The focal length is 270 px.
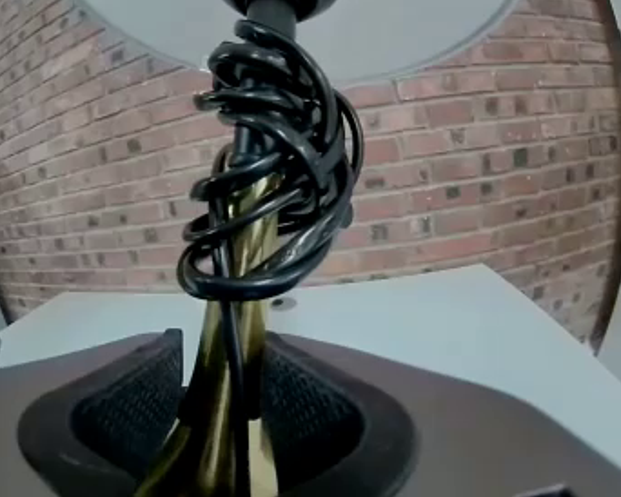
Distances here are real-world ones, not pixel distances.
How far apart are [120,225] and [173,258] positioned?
0.17m

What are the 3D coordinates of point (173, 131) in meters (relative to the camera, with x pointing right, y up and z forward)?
(-0.302, 0.266, 0.528)

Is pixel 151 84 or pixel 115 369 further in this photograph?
pixel 151 84

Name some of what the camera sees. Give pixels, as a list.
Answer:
- brass stem (220, 458)

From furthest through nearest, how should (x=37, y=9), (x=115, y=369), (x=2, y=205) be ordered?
1. (x=2, y=205)
2. (x=37, y=9)
3. (x=115, y=369)

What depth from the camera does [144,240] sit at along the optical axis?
621 millimetres

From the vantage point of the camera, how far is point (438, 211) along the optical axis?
24.50 inches

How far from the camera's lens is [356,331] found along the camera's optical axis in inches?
20.67

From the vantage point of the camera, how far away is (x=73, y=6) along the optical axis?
368mm

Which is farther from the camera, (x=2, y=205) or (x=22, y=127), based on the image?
(x=2, y=205)

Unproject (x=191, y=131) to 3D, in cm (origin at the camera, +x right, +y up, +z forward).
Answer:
(-25.6, 26.1, 53.2)

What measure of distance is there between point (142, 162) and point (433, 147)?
2.189 feet

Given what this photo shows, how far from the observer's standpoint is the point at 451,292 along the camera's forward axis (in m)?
0.59

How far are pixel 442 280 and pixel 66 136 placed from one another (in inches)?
40.39

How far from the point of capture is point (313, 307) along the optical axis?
60.0 cm

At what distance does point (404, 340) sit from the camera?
490 millimetres

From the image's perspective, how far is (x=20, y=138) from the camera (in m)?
0.49

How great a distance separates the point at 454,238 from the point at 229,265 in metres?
0.66
